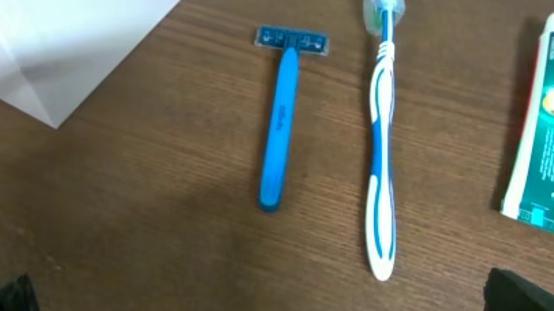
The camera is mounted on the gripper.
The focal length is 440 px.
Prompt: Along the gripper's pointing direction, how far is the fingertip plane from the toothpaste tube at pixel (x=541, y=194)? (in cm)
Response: 10.8

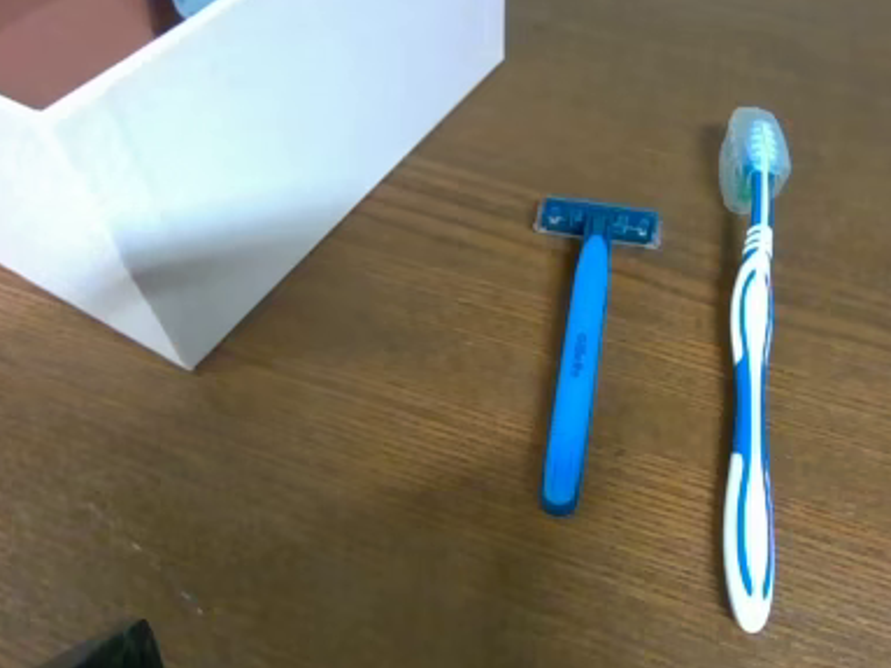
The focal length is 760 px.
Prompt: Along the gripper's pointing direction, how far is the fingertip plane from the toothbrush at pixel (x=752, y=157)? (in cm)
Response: 20.1

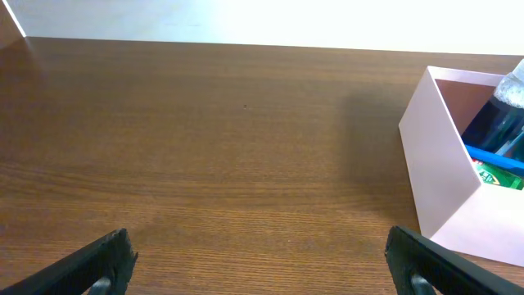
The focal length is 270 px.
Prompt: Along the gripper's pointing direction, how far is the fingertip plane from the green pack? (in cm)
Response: 16.6

